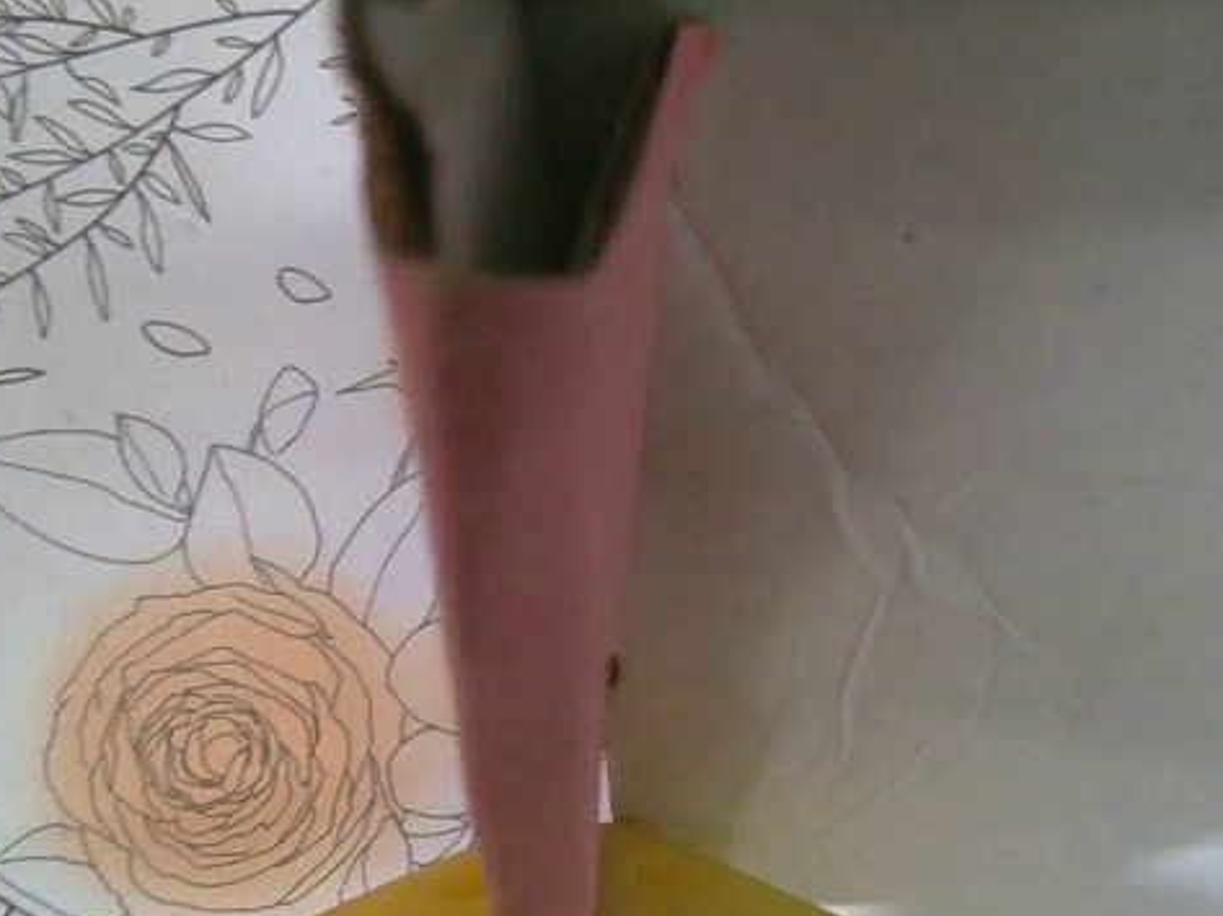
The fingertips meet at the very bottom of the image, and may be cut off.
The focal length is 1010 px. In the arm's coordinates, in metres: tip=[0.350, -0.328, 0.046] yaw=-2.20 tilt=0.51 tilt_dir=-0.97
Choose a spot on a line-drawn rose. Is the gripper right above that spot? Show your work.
Line-drawn rose: at (228, 720)
Spot straight below the gripper: (524, 803)
Offset right in the image ≈ -0.035 m
Offset up in the image ≈ 0.012 m
Image right, in the arm's axes = (cos(yaw), sin(yaw)) = (cos(-2.20), sin(-2.20)) = (-0.589, -0.808)
Image up, in the arm's axes = (-sin(yaw), cos(yaw)) = (0.808, -0.589)
Move = offset right × image right + offset up × image up = -0.035 × (-0.589, -0.808) + 0.012 × (0.808, -0.589) = (0.030, 0.021) m
Goal = tip + move = (0.350, -0.328) + (0.030, 0.021) = (0.380, -0.307) m
Distance to move = √(0.030² + 0.021²) = 0.037 m
Lined up (within 0.02 m)? 0.037 ≥ 0.02, so no
